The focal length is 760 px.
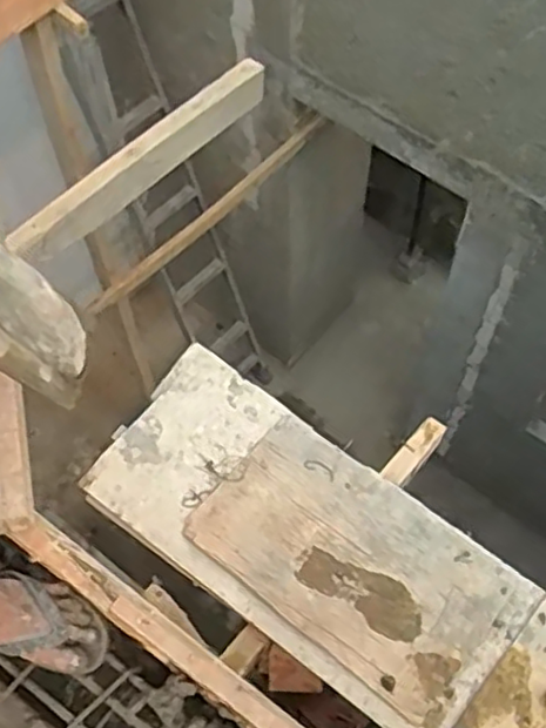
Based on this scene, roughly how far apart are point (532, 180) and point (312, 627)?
1902 mm

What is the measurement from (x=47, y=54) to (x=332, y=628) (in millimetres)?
1741

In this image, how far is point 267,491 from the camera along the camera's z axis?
1.48m

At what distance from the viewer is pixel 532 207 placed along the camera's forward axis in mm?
2732

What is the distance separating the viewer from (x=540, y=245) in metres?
2.80

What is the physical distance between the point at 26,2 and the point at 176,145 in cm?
58.6

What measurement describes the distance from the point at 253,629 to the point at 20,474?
630mm

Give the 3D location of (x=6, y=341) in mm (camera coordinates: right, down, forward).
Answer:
(-219, -16, 660)

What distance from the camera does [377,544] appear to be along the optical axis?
1410 mm

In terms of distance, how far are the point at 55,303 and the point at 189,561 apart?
0.87 meters

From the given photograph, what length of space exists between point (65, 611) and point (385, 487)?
2.372ft

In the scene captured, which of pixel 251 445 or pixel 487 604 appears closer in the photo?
pixel 487 604

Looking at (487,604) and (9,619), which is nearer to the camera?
(9,619)

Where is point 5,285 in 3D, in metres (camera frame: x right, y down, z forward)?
(-0.208, -0.058, 0.631)

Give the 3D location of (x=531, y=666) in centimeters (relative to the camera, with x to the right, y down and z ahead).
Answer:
(46.6, 54.4, 128.4)

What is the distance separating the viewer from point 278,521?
1.44 meters

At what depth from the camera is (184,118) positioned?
2.03 meters

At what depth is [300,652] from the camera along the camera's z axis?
1.32m

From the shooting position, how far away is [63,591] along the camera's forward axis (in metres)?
0.95

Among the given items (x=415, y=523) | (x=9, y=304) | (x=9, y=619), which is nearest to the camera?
(x=9, y=304)

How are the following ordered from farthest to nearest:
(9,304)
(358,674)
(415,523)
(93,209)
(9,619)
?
(93,209) → (415,523) → (358,674) → (9,619) → (9,304)

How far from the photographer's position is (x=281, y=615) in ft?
4.42

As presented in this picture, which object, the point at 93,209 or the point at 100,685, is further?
the point at 93,209
